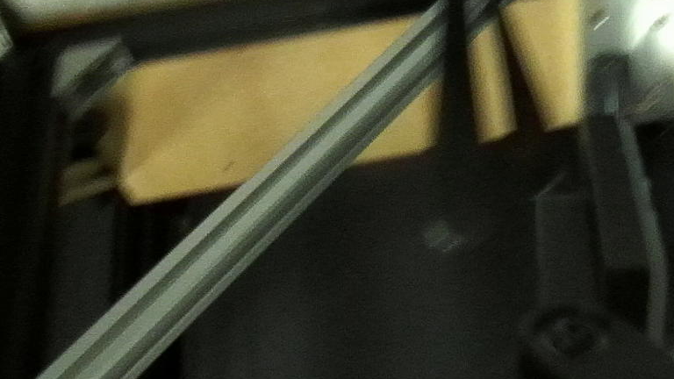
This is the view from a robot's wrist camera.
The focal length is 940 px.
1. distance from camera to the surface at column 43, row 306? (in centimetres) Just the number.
42.0
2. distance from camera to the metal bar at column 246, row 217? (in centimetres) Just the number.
41.1
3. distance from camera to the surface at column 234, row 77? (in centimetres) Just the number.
54.8
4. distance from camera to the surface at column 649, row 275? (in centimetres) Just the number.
10.9
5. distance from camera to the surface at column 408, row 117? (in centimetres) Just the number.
58.3
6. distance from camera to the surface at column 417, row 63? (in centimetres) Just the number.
44.6
